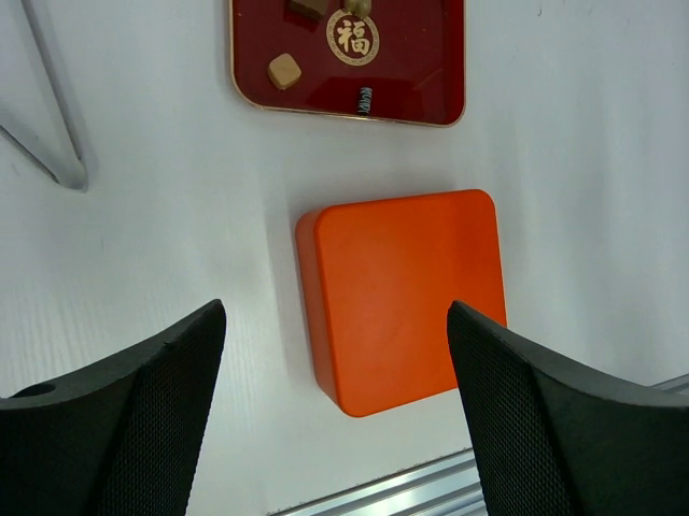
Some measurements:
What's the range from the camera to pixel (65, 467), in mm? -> 63 mm
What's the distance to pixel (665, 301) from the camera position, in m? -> 0.596 m
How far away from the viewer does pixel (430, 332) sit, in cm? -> 37.9 cm
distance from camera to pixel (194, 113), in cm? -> 36.3 cm
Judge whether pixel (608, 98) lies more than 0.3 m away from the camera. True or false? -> true
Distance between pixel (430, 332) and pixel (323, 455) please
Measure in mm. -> 166 mm
